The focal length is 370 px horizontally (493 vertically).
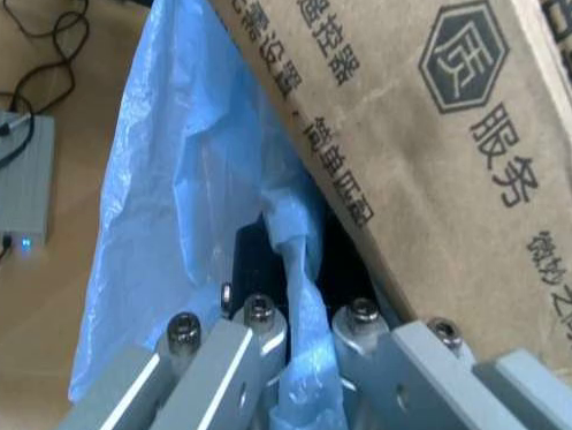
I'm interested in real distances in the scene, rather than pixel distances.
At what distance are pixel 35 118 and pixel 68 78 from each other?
0.541 ft

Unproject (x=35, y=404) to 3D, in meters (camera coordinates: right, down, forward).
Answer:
(-0.484, 0.273, 0.677)

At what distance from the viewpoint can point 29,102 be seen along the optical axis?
910 millimetres

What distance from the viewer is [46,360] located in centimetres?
71.3

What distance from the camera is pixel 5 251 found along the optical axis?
2.471ft

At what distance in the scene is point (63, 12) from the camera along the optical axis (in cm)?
107.0

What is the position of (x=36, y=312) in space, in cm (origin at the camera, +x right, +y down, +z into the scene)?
(-52.4, 15.4, 73.7)

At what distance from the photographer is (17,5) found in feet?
3.315

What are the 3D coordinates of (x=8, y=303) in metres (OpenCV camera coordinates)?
(-0.573, 0.137, 0.721)

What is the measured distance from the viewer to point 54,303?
0.759 metres

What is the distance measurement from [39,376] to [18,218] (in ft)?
0.847

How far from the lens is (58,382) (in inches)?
27.79

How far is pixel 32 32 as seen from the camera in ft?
3.263

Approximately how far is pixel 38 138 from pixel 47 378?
16.68 inches

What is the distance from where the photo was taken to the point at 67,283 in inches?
30.96
